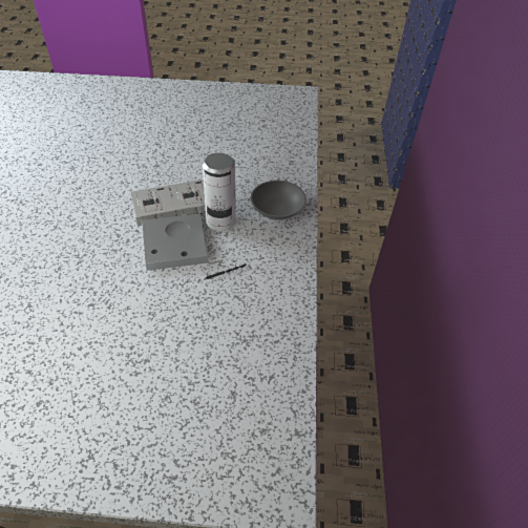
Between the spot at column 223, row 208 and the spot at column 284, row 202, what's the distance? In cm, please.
14.7 cm.
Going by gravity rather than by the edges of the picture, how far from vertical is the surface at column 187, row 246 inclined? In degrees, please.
89 degrees.
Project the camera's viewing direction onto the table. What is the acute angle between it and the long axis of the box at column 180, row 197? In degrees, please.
71 degrees.
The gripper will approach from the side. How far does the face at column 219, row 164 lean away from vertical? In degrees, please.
89 degrees.
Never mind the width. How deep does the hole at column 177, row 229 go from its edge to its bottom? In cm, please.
0.6 cm.
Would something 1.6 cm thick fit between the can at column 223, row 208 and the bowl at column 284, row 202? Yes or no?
Yes.
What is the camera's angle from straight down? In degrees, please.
42 degrees.
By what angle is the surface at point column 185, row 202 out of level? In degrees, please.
1 degree.
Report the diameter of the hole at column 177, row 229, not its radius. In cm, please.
4.3 cm.
